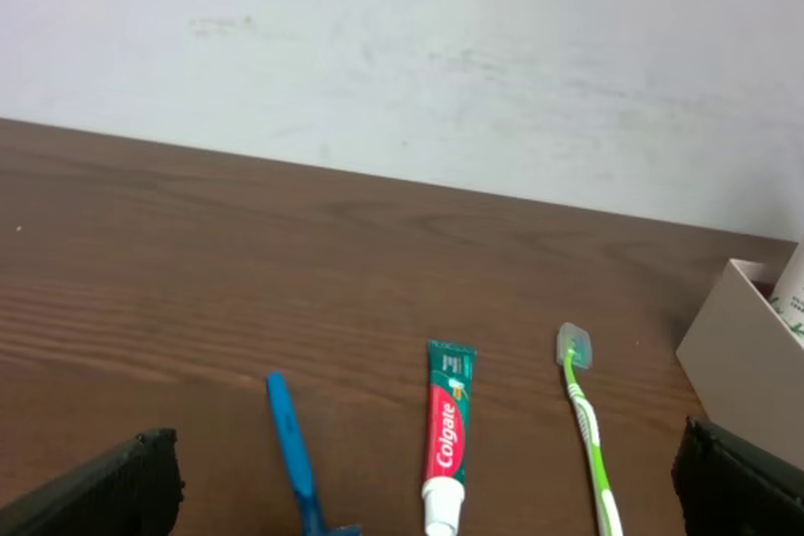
How far must I push the gripper forward so the fingertips line up with the red-and-teal toothpaste tube at (x=451, y=357)? Measure in mm. 222
How distant is the toothbrush handle at (x=591, y=435) from the gripper fingertips? Measure in mm. 256
left or right of the gripper, the red-and-teal toothpaste tube at (x=451, y=357)? right
